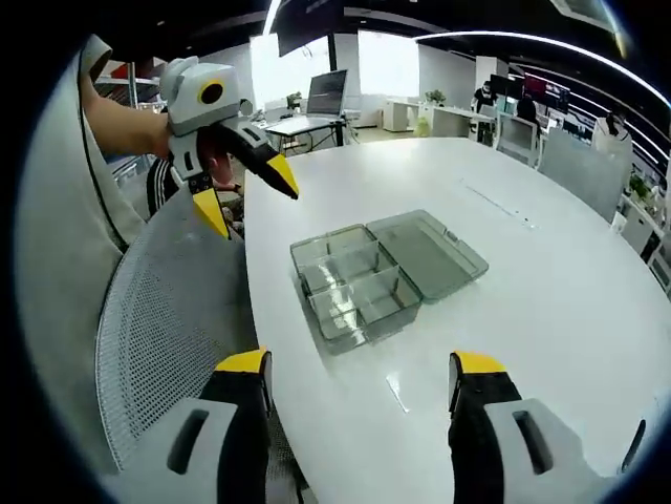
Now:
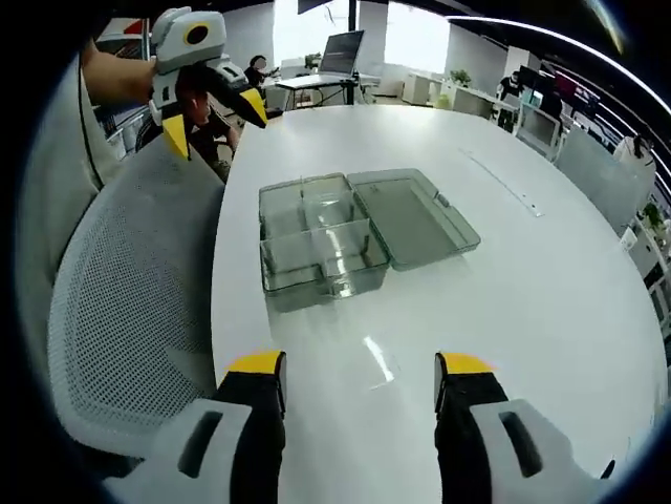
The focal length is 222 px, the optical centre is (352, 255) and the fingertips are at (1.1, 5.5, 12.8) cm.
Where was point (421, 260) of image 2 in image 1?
[444, 292]
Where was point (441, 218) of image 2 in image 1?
[453, 252]
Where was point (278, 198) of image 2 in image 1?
[309, 253]
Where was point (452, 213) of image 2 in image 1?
[461, 246]
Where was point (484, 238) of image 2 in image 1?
[491, 263]
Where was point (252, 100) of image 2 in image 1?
[280, 169]
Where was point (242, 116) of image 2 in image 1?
[269, 183]
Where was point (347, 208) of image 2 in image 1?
[373, 256]
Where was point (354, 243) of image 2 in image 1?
[385, 286]
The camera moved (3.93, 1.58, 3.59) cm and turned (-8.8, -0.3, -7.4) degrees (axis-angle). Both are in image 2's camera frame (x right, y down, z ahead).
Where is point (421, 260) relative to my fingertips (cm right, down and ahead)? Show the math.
Same point in image 1: (444, 292)
Lens distortion: too large to triangulate
Depth by eye ≈ 20.8 cm
Right of the camera ≈ 6.8 cm
Down from the camera ≈ 0.5 cm
Offset = (right, down, depth) − fingertips = (6.8, 0.5, 20.8) − (1.1, 5.5, 12.8) = (5.7, -5.0, 8.0) cm
Would closing now pinch that exact spot? no
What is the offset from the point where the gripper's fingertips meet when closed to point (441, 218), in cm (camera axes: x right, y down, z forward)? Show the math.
Same point in image 1: (453, 252)
Lens distortion: too large to triangulate
Depth by eye ≈ 27.6 cm
Right of the camera ≈ 11.9 cm
Down from the camera ≈ -4.9 cm
Offset = (right, down, depth) − fingertips = (11.9, -4.9, 27.6) − (1.1, 5.5, 12.8) = (10.8, -10.4, 14.8) cm
Would closing now pinch that exact spot? no
